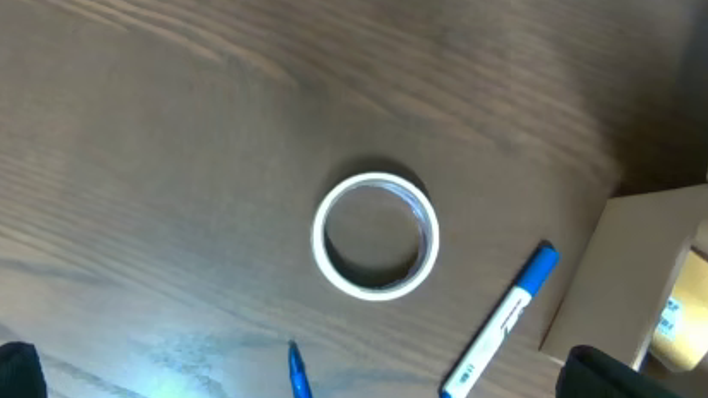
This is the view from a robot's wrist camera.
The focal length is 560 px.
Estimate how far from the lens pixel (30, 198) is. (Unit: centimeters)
38.5 centimeters
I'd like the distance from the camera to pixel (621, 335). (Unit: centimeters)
36.7 centimeters
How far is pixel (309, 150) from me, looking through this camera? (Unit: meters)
0.423 meters
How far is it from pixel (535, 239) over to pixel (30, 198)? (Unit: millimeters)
382 millimeters
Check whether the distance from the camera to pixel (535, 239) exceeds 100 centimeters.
No
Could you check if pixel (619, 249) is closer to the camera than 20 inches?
Yes
